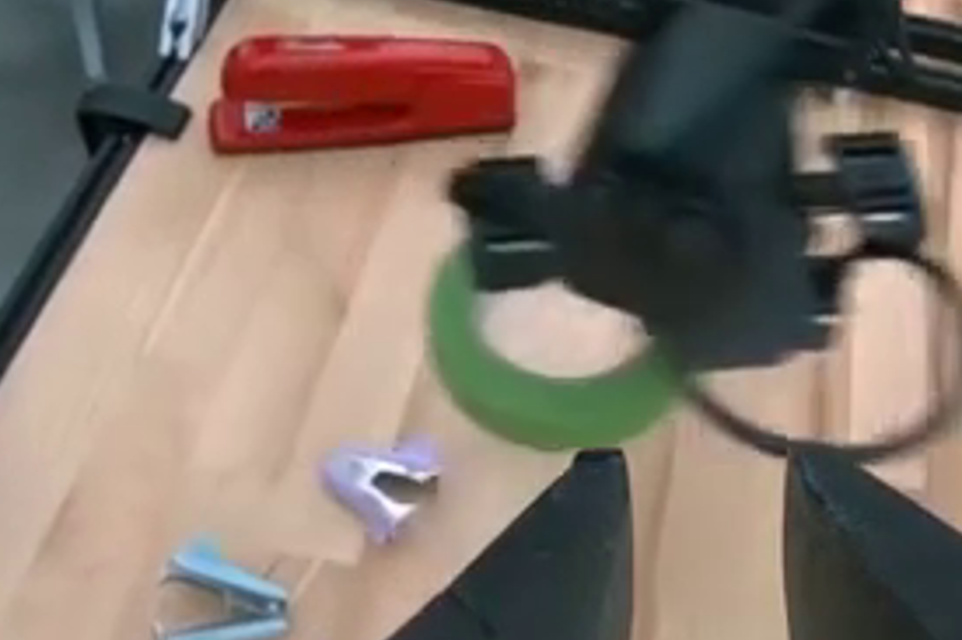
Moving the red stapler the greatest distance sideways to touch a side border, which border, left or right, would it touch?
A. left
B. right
B
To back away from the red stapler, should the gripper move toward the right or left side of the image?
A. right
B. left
A
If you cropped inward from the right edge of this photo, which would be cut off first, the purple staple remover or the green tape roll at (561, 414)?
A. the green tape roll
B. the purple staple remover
A
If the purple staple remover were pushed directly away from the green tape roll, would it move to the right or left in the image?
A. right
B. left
B
